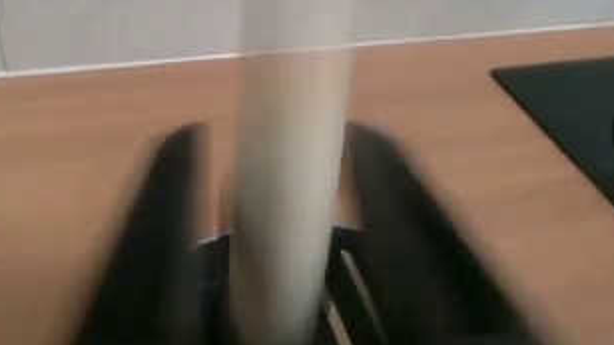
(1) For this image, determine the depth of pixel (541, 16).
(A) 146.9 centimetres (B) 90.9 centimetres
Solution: (B)
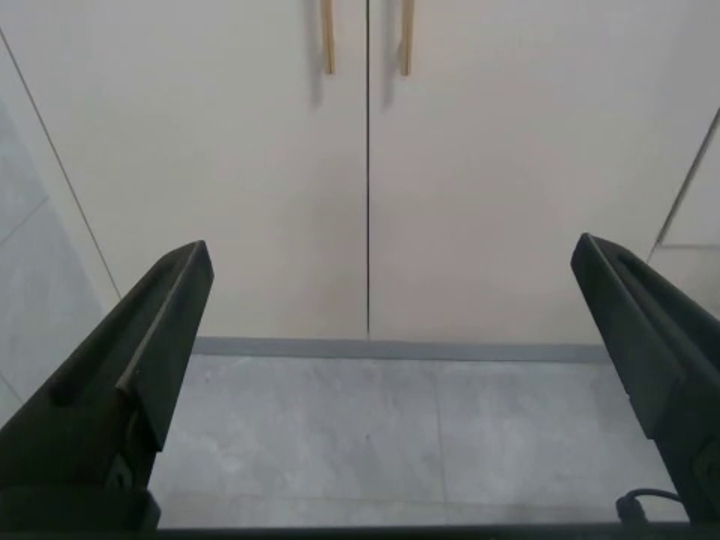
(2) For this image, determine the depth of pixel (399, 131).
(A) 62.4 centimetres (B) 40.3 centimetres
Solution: (A)
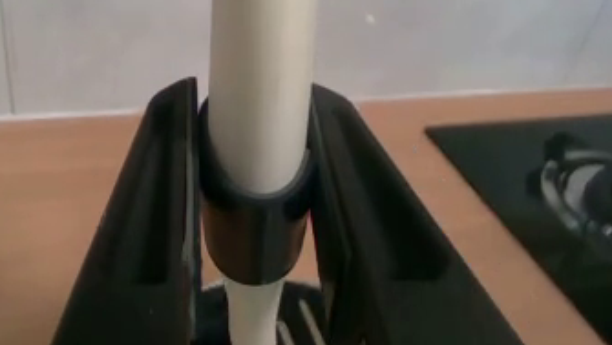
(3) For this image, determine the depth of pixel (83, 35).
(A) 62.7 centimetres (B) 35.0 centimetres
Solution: (A)
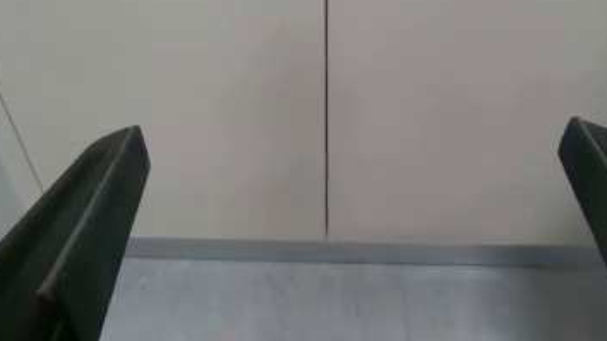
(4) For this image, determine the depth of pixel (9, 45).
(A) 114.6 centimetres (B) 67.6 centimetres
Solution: (B)
